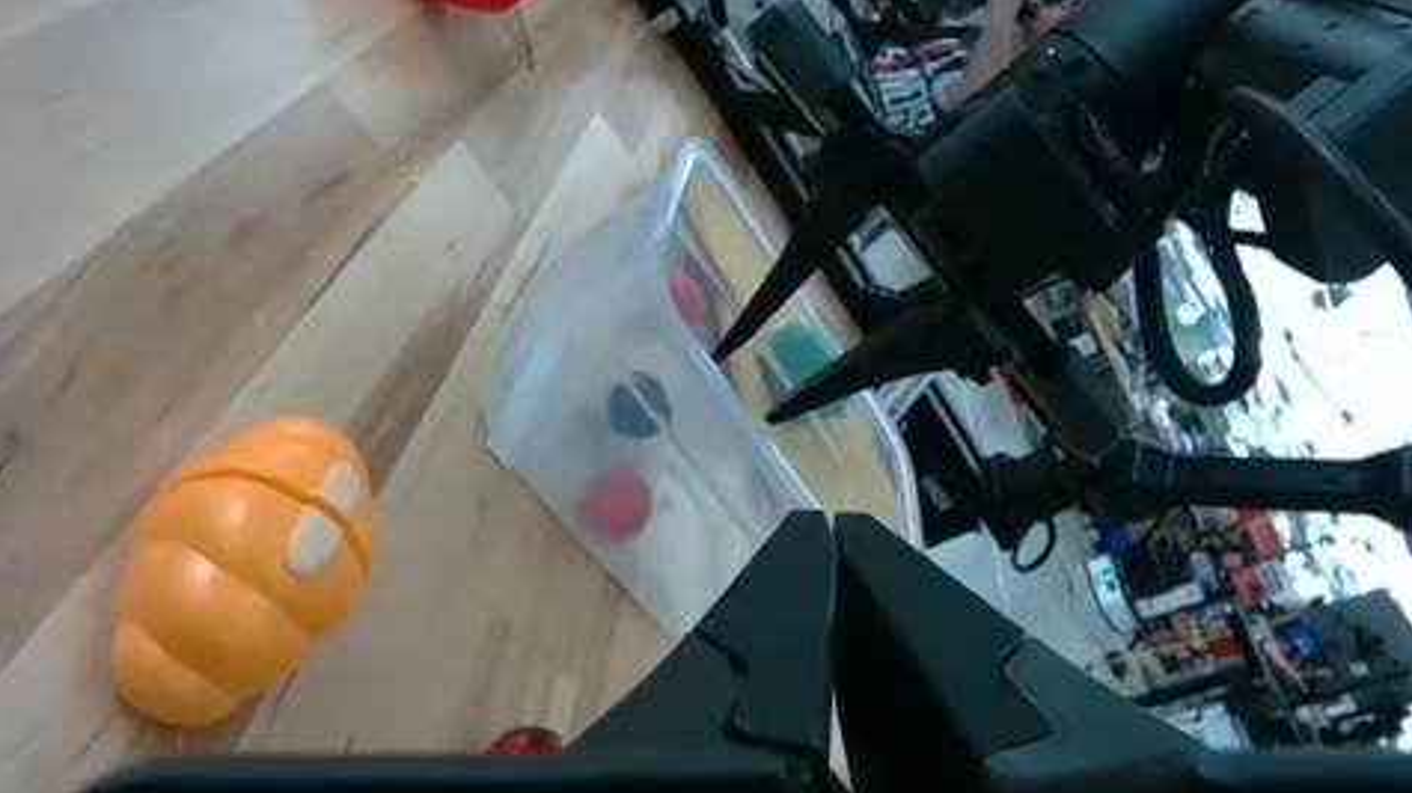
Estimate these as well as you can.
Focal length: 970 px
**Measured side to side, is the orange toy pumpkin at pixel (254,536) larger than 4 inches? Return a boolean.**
false

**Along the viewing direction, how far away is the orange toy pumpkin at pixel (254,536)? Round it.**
7 inches

